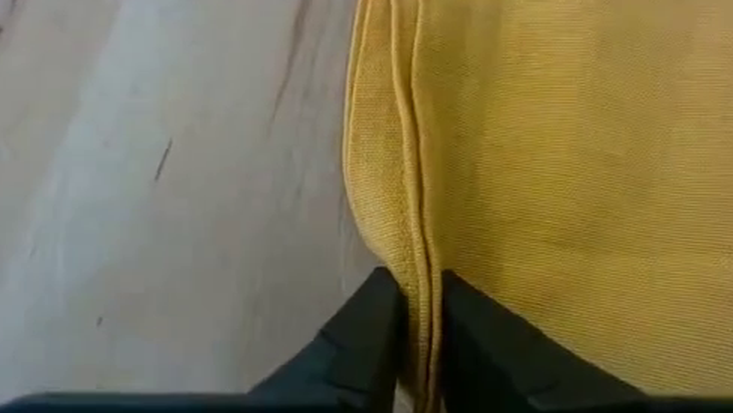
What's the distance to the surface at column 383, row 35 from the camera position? 0.114 m
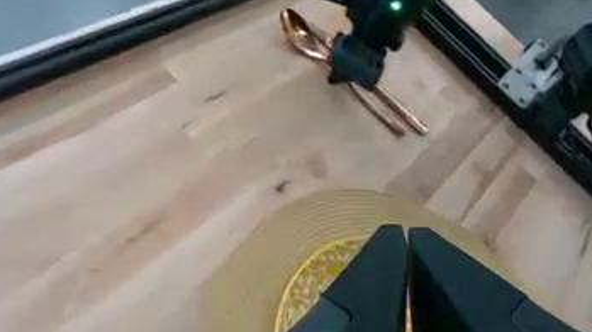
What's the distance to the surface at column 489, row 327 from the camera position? 0.064 m
